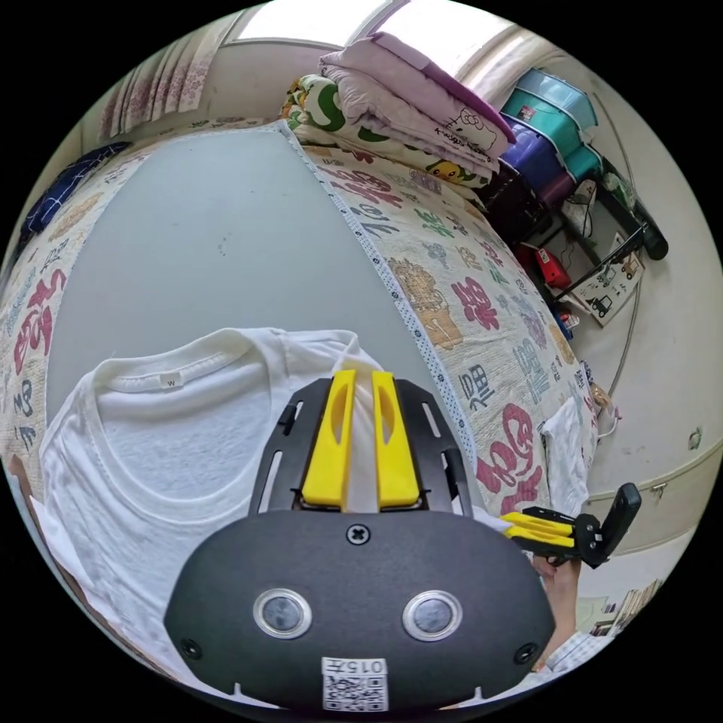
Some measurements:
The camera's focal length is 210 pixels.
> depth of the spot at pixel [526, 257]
Looks like 141.3 centimeters.
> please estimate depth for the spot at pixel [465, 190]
I'd say 91.0 centimeters.
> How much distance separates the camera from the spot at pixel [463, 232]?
Roughly 66.6 centimeters.
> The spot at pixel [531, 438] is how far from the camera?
Its depth is about 40.1 centimeters.
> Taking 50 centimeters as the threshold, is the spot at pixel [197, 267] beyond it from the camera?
no
